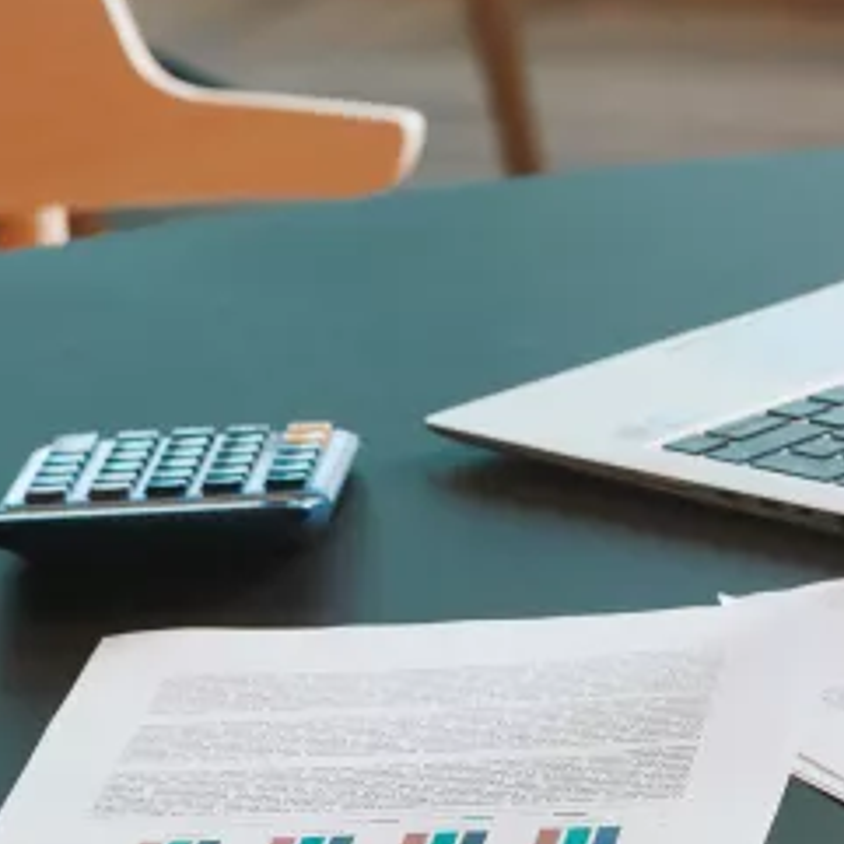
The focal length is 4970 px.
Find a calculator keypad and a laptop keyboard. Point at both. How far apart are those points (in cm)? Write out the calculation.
Calculator keypad: pixel (180, 467), depth ≈ 142.7 cm
Laptop keyboard: pixel (821, 436), depth ≈ 146.7 cm
Difference across the image ≈ 18.3 cm
Depth difference = 146.7 − 142.7 = 4.0 cm
Total distance = √(difference across the image² + depth difference²) = √(18.3² + 4.0²) = 18.7 cm
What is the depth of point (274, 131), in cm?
203.3
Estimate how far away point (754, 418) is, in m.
1.481
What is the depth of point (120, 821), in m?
1.271
